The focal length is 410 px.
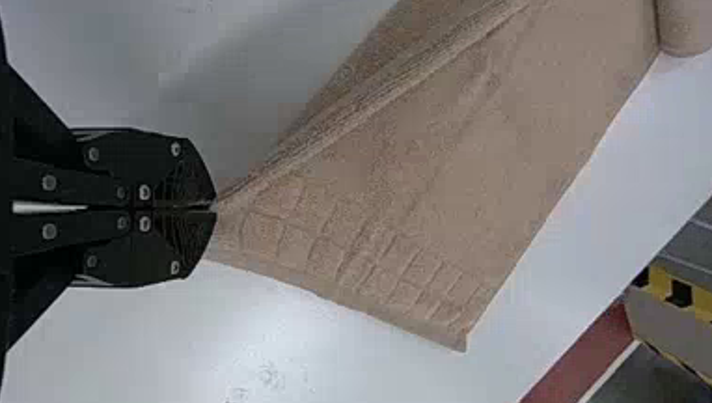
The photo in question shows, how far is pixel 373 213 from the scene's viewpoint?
0.285 m

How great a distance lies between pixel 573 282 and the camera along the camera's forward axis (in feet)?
1.472

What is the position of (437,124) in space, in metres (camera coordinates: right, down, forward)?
(0.057, -0.054, 0.284)

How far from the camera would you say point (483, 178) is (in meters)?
0.325

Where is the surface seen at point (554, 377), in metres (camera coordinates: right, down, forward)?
(1.135, 1.009, 2.303)

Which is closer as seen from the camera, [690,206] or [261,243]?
[261,243]

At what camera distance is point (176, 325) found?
9.80 inches

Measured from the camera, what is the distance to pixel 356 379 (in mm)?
342

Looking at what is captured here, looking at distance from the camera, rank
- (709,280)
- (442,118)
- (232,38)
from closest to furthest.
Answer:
(232,38) < (442,118) < (709,280)

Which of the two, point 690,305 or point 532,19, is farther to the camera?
point 690,305

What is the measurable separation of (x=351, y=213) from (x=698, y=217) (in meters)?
2.485

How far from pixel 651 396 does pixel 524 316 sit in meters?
3.644

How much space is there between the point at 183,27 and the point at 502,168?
251 mm

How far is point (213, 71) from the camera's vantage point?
212 mm

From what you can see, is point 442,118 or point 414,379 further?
point 414,379

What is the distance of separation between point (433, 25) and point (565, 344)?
1.381ft

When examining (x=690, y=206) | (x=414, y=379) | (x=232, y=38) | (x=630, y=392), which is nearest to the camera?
(x=232, y=38)

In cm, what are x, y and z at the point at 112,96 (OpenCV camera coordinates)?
(-11.9, -5.2, 19.6)

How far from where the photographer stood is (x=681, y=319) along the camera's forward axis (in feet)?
6.477

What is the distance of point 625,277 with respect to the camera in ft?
1.645

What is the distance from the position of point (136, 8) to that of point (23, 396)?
0.716ft

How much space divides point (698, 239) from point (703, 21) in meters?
2.145

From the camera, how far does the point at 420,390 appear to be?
38.7 cm
